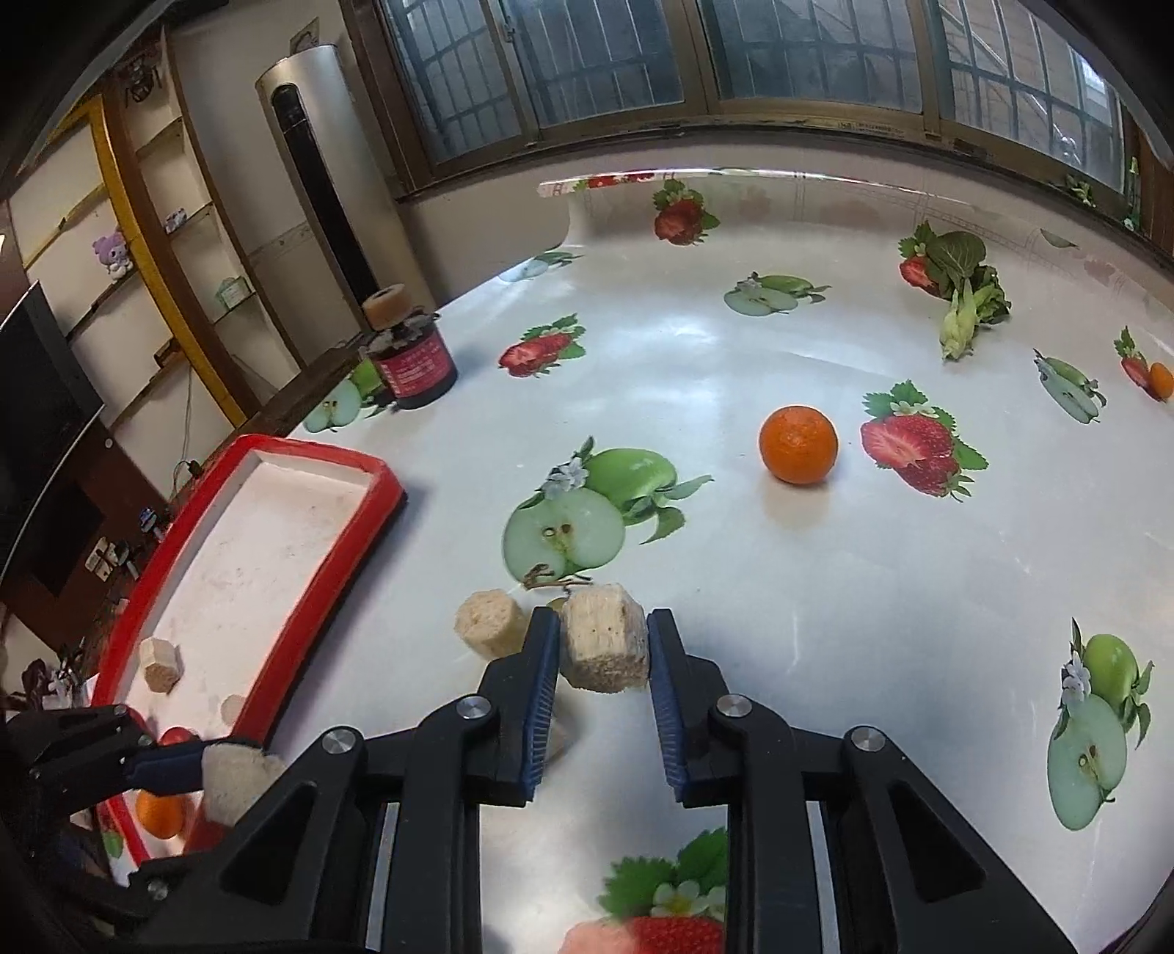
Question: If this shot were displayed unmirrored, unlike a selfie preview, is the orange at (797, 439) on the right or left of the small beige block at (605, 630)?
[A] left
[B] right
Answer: [B]

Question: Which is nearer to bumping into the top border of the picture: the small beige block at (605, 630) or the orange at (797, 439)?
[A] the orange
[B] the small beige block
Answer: [A]

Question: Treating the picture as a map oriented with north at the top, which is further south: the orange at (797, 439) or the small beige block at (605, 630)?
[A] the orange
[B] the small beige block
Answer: [B]

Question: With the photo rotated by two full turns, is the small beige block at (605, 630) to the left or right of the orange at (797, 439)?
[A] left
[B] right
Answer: [A]

